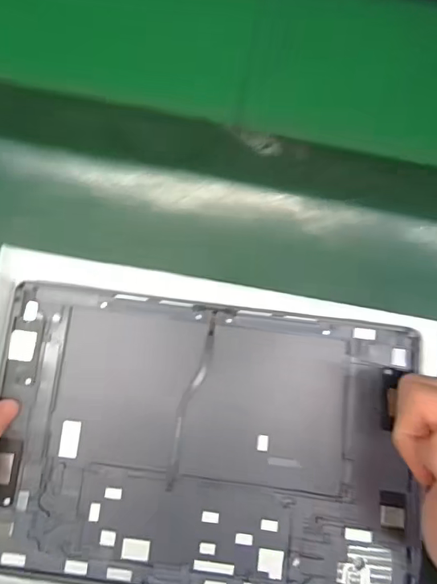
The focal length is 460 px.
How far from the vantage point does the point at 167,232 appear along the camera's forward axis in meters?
0.306

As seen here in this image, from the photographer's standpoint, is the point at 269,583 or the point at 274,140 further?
the point at 274,140

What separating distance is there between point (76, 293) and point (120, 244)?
4.5cm

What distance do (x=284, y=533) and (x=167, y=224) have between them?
0.659ft

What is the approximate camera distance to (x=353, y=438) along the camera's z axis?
29.2 centimetres

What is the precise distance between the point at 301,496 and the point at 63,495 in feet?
0.462

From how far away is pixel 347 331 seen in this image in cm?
30.1

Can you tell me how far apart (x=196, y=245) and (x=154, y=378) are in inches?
3.60

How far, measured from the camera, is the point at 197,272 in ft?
1.016

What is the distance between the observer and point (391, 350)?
29.8 cm

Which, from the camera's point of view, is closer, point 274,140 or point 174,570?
point 174,570

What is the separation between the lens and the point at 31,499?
27.1 centimetres

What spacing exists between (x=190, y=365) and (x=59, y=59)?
35.9 cm

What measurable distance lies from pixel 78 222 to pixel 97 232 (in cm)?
1.4

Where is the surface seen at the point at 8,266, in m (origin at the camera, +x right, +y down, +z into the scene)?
(-0.132, -0.016, 0.274)

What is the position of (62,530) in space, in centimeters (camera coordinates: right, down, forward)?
(-9.2, 13.9, 27.2)

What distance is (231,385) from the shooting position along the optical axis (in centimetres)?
29.0

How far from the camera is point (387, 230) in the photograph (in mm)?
302

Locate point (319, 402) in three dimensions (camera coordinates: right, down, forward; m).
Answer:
(0.061, 0.067, 0.294)

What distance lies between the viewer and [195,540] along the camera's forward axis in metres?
0.278
